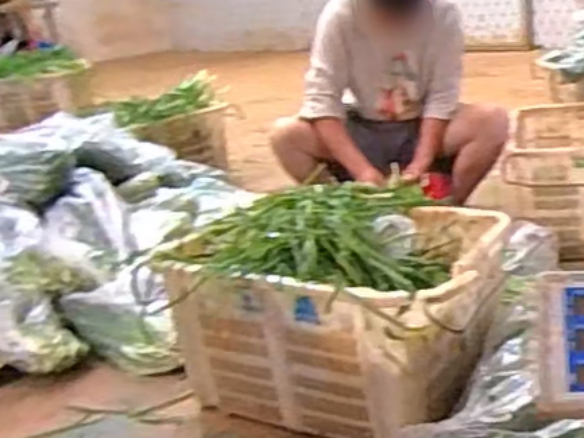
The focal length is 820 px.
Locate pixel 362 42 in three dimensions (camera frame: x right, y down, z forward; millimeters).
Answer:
(202, -503, 2331)

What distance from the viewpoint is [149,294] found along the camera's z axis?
173.1cm

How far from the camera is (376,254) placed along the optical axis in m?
1.64

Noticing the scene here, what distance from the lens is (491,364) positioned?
1.39 meters

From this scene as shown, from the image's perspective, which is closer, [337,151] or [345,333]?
[345,333]

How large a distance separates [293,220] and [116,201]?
83.1 centimetres

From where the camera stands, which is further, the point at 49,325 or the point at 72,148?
the point at 72,148

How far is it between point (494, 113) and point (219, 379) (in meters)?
1.10

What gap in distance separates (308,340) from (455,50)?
1.15 meters

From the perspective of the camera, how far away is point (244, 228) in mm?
1788

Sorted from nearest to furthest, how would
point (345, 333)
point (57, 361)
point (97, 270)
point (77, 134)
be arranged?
point (345, 333), point (57, 361), point (97, 270), point (77, 134)

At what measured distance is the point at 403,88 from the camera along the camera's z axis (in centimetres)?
236.4

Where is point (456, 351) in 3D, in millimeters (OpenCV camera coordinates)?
(298, 240, 1462)

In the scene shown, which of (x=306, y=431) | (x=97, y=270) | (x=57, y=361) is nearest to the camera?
(x=306, y=431)

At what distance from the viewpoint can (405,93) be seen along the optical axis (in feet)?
7.77

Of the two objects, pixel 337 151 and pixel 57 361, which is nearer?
pixel 57 361

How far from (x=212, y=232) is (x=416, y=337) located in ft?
2.00

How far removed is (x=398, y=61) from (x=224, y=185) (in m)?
0.81

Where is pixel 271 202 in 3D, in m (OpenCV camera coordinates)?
(-0.040, -0.037, 1.872)

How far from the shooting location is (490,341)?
1521 mm

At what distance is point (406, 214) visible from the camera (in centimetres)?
171.8

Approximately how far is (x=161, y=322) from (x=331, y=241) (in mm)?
499

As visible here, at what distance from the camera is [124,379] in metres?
1.91
